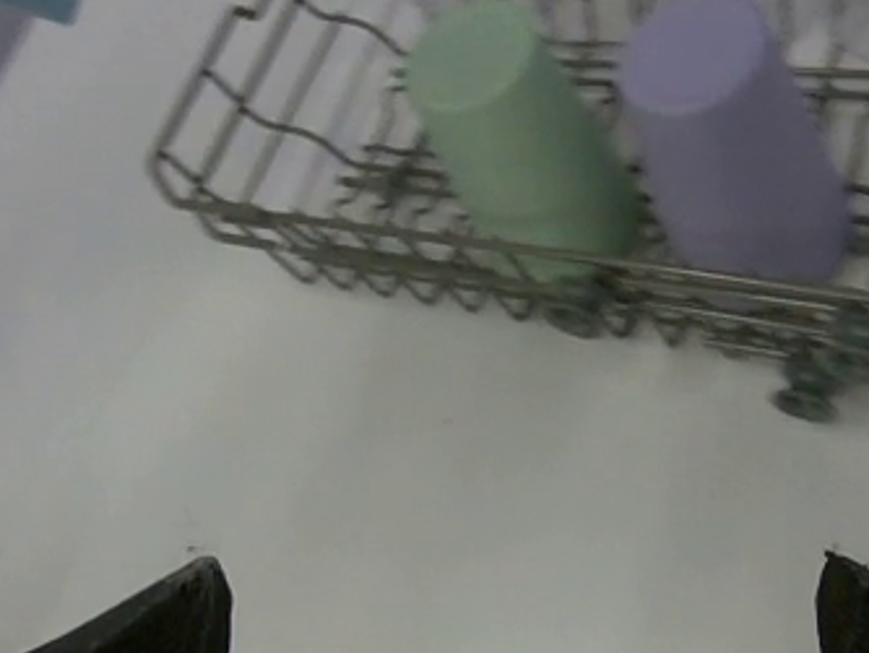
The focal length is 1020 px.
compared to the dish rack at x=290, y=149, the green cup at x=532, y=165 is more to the right in this shot.
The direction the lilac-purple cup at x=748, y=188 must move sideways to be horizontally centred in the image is left.
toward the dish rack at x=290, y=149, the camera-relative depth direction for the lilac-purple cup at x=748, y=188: farther
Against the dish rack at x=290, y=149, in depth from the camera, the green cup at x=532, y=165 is closer.
